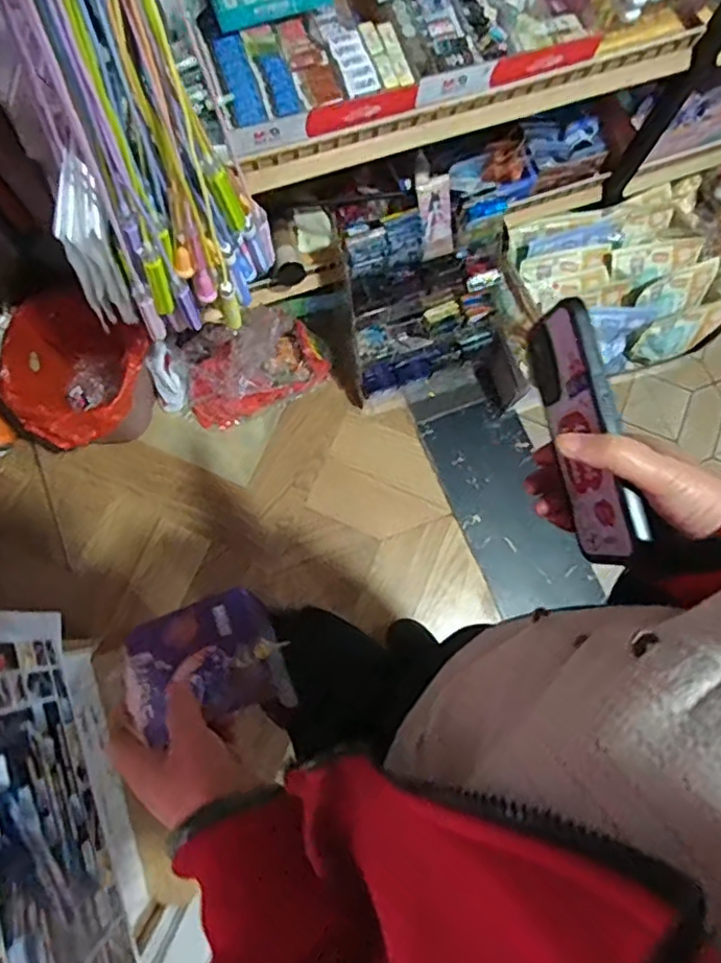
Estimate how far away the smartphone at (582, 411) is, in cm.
40.9
